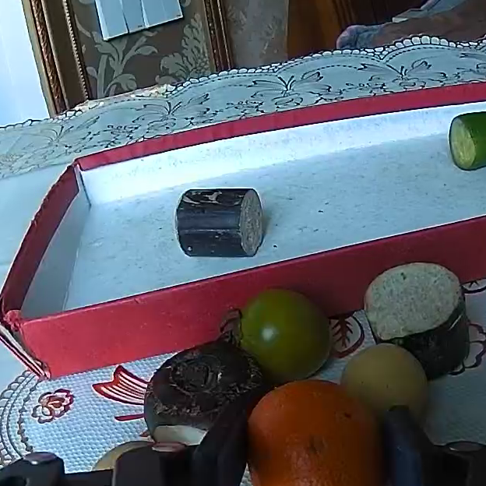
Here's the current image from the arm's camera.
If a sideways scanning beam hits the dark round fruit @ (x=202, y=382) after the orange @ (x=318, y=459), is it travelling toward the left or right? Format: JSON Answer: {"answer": "left"}
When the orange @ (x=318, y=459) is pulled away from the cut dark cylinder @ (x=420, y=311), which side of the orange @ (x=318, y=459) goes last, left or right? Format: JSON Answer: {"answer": "right"}
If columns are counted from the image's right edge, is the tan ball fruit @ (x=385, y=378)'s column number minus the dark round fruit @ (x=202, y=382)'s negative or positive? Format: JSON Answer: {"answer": "negative"}
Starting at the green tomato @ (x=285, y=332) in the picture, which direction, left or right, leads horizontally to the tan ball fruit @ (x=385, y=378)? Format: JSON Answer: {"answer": "right"}
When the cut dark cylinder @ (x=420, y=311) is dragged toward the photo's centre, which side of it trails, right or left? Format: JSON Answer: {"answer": "right"}
